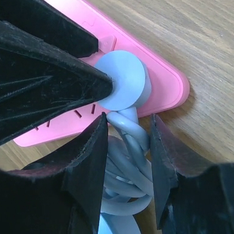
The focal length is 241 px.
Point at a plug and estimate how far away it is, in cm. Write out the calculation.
Location: (121, 79)
Endpoints: (121, 50), (129, 216)
Span in pixels = √((129 − 121)² + (216 − 50)²) = 166 px
Physical span ≈ 10.2 cm
Distance from the camera = focal length × physical span / span in pixels = 241 × 10.2 / 166 = 14.8 cm
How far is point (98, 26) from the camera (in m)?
0.173
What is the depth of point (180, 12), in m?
0.202
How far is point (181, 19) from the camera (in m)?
0.200
